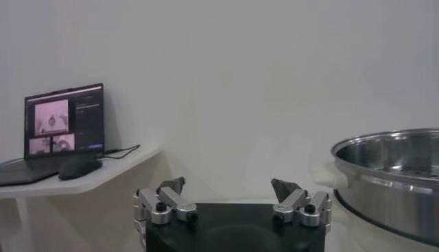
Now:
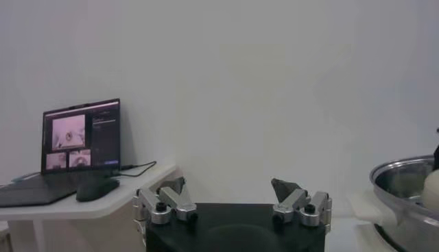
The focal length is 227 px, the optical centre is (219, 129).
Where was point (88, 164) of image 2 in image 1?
[72, 148]
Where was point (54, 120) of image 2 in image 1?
[36, 106]
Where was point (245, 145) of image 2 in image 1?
[226, 128]
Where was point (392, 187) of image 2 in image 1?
[352, 159]
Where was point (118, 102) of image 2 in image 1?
[101, 86]
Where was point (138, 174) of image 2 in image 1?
[121, 156]
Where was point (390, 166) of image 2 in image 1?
[351, 141]
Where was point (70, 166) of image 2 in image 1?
[54, 150]
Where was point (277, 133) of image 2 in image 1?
[256, 116]
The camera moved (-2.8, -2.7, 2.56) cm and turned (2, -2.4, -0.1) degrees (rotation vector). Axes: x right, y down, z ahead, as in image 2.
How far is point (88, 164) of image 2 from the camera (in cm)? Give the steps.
In image 1: (72, 148)
Lens distortion: small
Without the rotation = (72, 148) rotated by (-2, 2.4, 0.1) degrees = (85, 155)
Shift in y = 155 - 164 = -9 px, too small to triangulate
Estimated depth ≈ 79.4 cm
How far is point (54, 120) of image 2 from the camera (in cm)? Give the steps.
In image 1: (36, 106)
Lens distortion: small
Without the rotation = (36, 106) rotated by (-2, 2.4, 0.1) degrees = (52, 114)
Shift in y = 114 - 120 = -6 px, too small to triangulate
Estimated depth ≈ 87.6 cm
